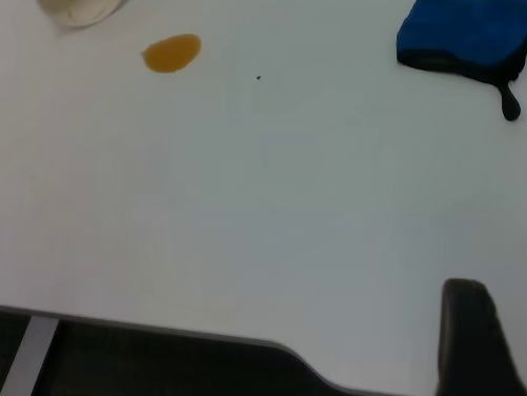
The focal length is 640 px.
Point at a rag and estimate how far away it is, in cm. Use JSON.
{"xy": [470, 32], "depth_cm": 59.7}
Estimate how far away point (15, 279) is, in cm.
51.5
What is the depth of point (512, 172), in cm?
53.0
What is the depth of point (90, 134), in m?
0.58
